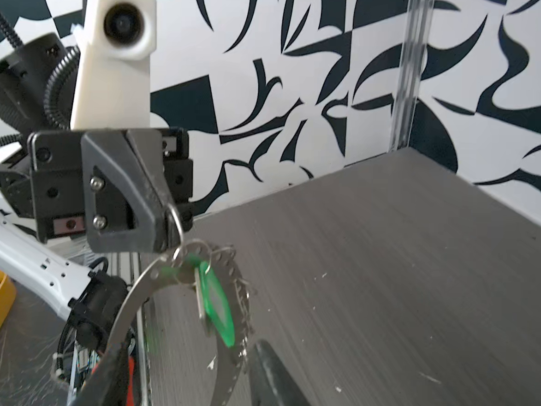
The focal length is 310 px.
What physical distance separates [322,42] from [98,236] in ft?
2.241

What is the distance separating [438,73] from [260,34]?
410mm

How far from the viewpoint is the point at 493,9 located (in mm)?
649

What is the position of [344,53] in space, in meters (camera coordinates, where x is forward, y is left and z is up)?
(0.747, -0.158, 0.319)

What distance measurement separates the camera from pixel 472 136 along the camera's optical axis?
77.1 centimetres

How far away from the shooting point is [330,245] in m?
0.663

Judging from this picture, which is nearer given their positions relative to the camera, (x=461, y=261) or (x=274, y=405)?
(x=274, y=405)

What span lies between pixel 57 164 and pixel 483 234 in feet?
2.336

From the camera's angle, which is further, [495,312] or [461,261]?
[461,261]

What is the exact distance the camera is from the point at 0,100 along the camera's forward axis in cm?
18.6

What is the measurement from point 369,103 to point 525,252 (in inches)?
16.02

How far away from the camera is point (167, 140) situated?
200 millimetres

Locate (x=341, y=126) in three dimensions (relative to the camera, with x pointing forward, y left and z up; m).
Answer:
(0.858, -0.170, 0.187)

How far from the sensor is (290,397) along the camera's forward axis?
0.075m

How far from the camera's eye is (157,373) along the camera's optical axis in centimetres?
48.1

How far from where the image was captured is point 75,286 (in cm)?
40.1

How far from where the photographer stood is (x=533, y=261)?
0.628 m

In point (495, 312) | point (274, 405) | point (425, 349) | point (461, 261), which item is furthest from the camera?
point (461, 261)

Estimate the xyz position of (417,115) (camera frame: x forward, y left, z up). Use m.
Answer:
(0.877, -0.347, 0.208)

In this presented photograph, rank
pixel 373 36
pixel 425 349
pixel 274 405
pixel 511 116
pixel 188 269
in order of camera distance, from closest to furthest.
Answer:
pixel 274 405, pixel 188 269, pixel 425 349, pixel 511 116, pixel 373 36

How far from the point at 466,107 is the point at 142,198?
2.611 ft

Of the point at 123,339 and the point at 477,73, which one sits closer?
the point at 123,339

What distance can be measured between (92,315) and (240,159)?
0.495m
